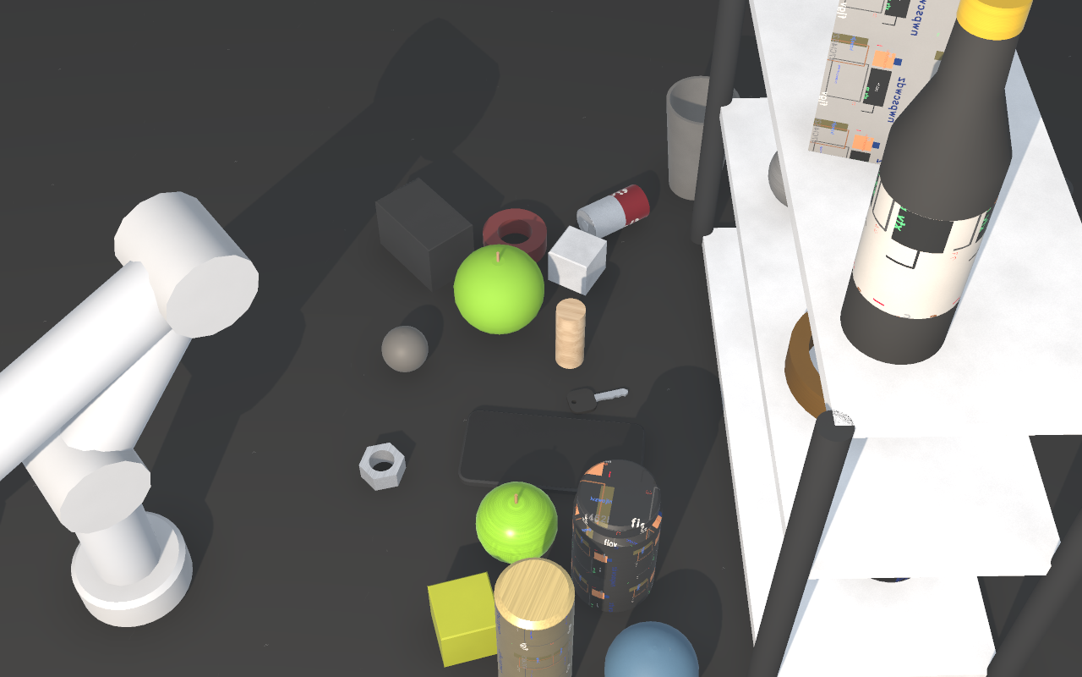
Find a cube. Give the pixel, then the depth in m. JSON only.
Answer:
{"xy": [464, 619], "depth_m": 0.960}

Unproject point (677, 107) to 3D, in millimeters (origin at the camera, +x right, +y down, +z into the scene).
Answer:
(128, -216, 1255)

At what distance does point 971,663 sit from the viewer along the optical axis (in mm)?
975

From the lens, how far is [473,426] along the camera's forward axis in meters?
1.112

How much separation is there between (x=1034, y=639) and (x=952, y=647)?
3.47 inches

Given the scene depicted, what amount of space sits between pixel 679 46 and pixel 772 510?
587 millimetres

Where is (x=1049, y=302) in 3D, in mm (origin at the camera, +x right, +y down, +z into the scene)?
(296, -21, 779)

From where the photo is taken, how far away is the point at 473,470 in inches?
42.68

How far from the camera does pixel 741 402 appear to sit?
3.684 ft

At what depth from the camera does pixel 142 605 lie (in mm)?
983

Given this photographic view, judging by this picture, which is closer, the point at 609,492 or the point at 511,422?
the point at 609,492

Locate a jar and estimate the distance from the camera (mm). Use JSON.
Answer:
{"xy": [615, 535], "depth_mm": 925}

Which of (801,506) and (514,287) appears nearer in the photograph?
(801,506)

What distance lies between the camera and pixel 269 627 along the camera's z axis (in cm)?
100.5

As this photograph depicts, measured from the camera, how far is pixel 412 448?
110.7 cm

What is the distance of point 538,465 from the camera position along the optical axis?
3.565 feet

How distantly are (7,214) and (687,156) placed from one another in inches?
25.48

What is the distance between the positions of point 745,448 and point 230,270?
46.6cm

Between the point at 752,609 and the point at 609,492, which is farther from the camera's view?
the point at 752,609
